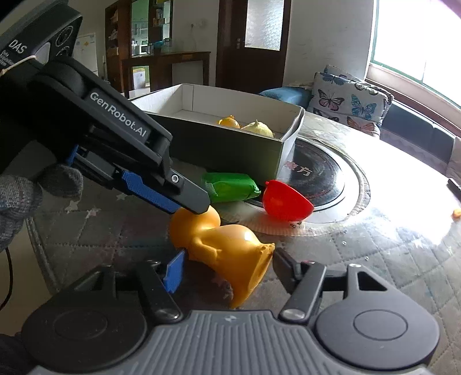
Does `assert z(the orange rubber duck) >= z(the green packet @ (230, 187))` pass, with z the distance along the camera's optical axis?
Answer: no
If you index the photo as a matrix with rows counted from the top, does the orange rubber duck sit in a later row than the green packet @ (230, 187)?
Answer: yes
